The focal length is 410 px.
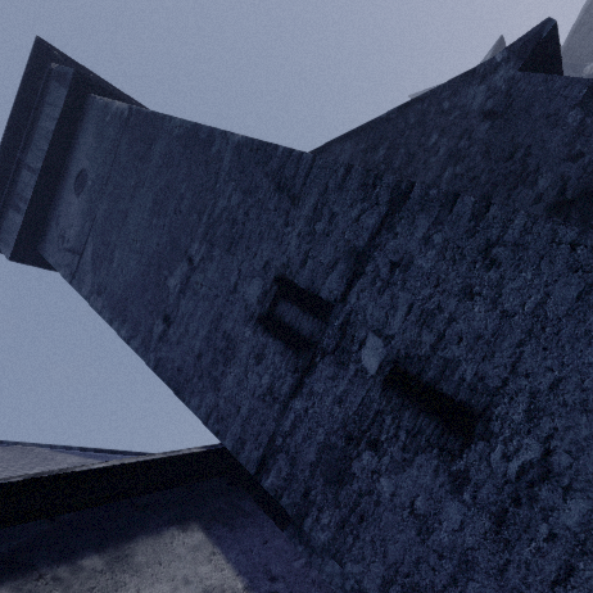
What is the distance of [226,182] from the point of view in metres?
5.38

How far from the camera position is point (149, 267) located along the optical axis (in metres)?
6.11

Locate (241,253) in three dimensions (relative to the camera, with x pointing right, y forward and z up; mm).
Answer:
(-647, 4981, 499)

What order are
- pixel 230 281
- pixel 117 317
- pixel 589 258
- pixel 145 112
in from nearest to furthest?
1. pixel 589 258
2. pixel 230 281
3. pixel 117 317
4. pixel 145 112

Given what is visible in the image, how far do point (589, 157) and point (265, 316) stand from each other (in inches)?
174

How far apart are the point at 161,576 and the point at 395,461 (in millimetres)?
2373

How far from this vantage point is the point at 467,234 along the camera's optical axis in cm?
340

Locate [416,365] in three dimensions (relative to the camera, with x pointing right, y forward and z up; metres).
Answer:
(1.03, 3.44, -0.59)

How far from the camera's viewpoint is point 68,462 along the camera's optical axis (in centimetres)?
549

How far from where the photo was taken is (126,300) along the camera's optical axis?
6.34m

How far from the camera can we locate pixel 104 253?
22.9 ft

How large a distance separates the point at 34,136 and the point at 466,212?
893 cm

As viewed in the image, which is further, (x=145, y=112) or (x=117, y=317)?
(x=145, y=112)

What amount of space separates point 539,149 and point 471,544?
4.92m

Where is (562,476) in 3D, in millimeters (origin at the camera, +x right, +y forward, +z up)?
(1824, 2678, -1236)

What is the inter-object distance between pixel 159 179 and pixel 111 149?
178 centimetres

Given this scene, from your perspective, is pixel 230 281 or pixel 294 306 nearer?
pixel 294 306

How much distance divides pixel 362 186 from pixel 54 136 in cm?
694

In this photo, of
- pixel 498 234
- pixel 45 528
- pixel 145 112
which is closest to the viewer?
pixel 498 234

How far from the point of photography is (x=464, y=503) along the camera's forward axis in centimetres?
301

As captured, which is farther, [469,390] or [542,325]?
[469,390]

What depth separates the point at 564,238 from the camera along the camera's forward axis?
2.97m

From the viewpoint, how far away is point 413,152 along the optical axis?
6.59 m
